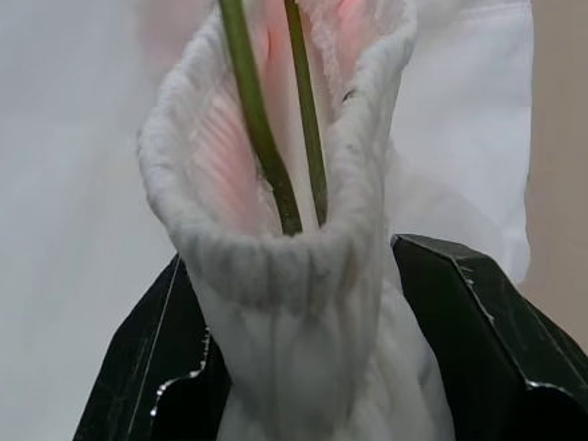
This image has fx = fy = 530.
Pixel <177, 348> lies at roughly 6.2 centimeters from the camera.
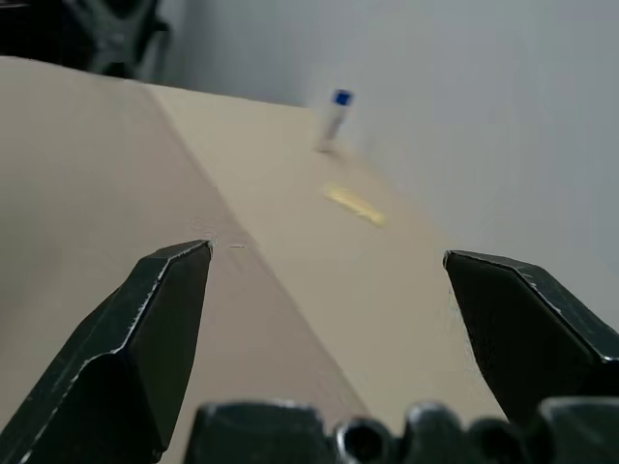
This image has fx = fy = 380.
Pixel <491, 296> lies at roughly 8.1 centimeters from the camera.
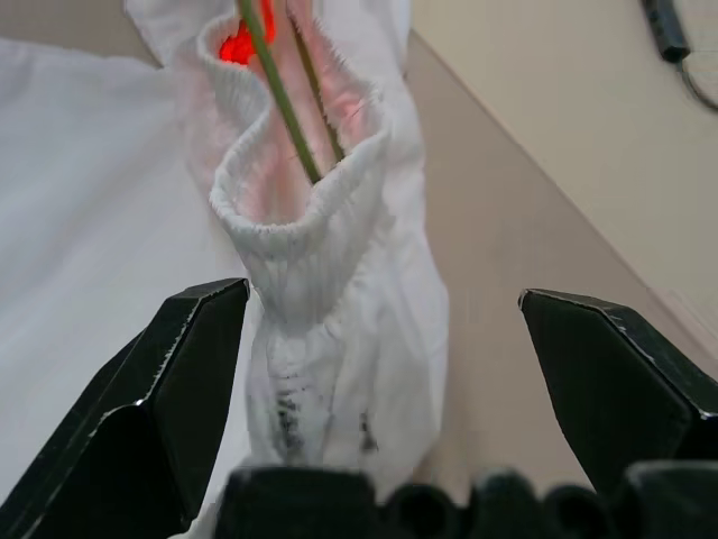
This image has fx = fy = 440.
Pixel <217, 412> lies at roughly 7.7 centimeters from the camera.
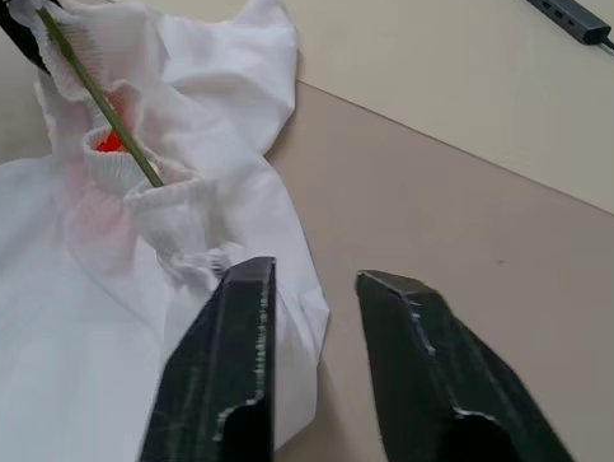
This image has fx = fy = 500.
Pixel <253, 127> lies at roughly 32.5 centimeters from the camera.
